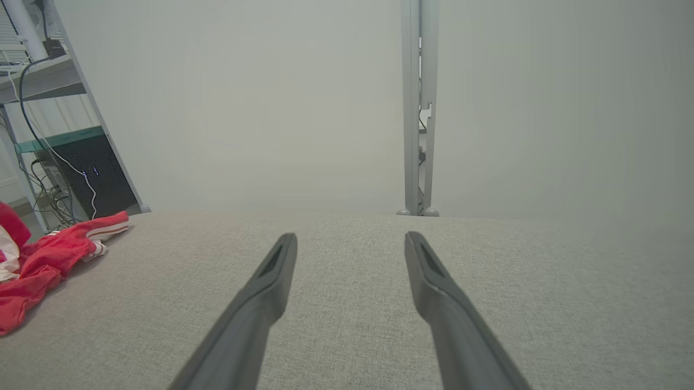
If I'm looking through this camera, how far away is the metal post @ (412, 108)?
It's about 59.6 cm away.

As seen in the photo, which lies farther from the camera: the spot at (622, 69) or the spot at (449, 365)?
The spot at (622, 69).

Out of the spot at (482, 232) and the spot at (282, 364), which one is the farther away?
Probably the spot at (482, 232).

Could you estimate how far the spot at (180, 71) is from the camera?
It's roughly 69.9 cm from the lens.

What depth would a depth sensor at the camera report for the spot at (185, 219)?
Approximately 49.9 cm.

Range to the spot at (409, 61)?
I'd estimate 55.9 cm.

Estimate the distance that separates the metal post @ (412, 108) and the spot at (409, 61).
Approximately 9.5 cm.

